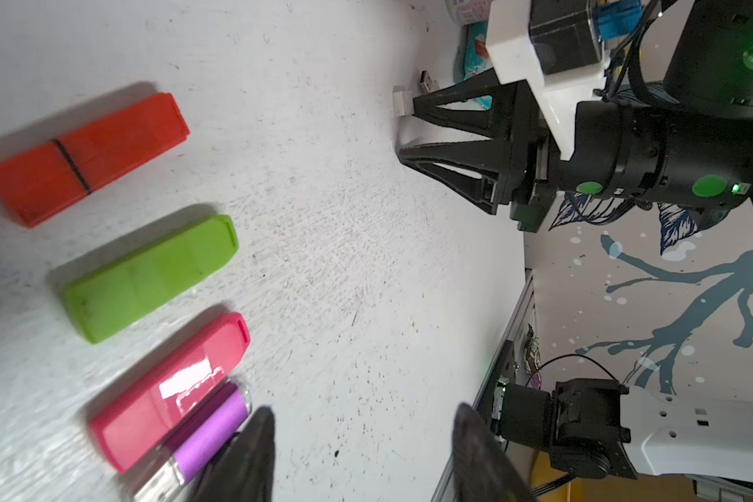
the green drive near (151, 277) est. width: 2.0 centimetres.
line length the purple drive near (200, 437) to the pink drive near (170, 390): 2.5 centimetres.
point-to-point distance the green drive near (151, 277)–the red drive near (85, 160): 3.9 centimetres.
